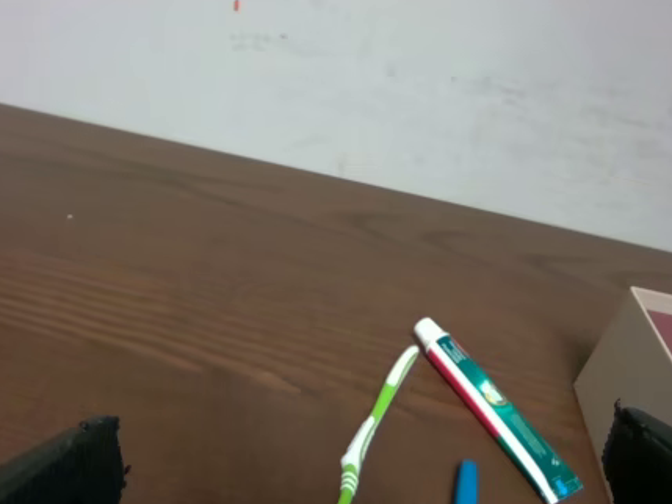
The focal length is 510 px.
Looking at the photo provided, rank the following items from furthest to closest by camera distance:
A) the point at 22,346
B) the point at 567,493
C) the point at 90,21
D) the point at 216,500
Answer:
the point at 90,21 > the point at 22,346 > the point at 567,493 > the point at 216,500

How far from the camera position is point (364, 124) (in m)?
0.591

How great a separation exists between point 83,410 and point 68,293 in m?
0.111

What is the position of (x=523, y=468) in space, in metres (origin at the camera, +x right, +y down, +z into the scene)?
(0.109, 0.126, 0.287)

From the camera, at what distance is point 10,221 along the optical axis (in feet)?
1.413

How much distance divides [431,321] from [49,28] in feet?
1.804

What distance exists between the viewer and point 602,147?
561 mm

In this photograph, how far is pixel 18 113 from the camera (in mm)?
626

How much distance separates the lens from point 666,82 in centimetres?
51.9

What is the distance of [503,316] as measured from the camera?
43.0cm

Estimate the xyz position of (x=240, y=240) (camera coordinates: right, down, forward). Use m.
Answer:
(-0.086, -0.010, 0.463)

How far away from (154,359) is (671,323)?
1.104ft

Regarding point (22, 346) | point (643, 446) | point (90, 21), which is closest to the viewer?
point (643, 446)

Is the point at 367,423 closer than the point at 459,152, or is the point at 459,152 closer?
the point at 367,423

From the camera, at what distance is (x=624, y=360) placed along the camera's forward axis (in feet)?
1.025

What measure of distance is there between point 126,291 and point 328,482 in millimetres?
207

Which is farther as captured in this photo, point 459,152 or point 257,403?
point 459,152

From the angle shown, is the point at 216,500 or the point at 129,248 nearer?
the point at 216,500

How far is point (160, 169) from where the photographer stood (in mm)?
558

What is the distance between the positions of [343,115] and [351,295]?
25.7cm

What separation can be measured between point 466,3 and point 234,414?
453 mm

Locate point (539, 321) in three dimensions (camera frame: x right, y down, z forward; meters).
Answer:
(0.176, 0.060, 0.432)

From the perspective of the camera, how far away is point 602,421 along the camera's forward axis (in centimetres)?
32.3
